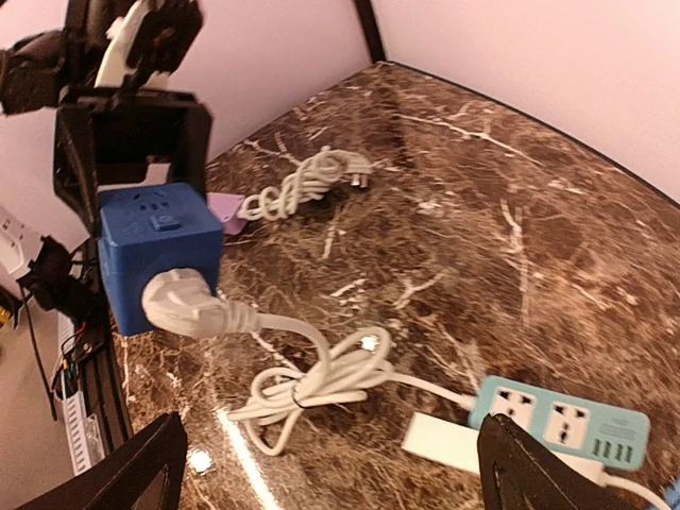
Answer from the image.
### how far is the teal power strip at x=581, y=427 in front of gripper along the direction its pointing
Around 7.6 cm forward.

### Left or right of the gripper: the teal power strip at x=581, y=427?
Right, that's it.

